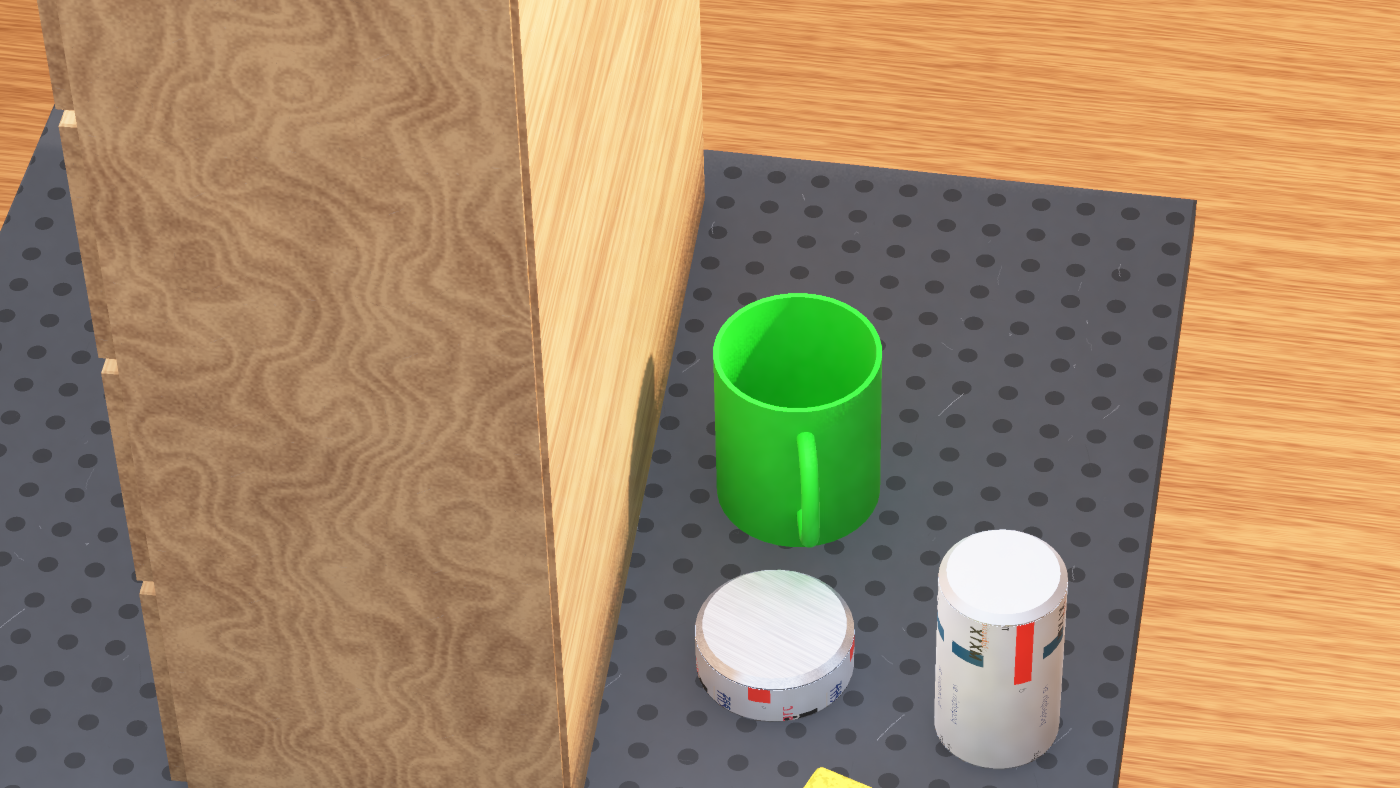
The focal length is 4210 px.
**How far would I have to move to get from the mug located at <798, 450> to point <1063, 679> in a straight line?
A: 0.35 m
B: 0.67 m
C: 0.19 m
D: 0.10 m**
C: 0.19 m

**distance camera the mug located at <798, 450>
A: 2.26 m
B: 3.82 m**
A: 2.26 m

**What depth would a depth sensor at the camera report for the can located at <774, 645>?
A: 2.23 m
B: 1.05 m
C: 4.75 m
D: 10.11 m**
A: 2.23 m

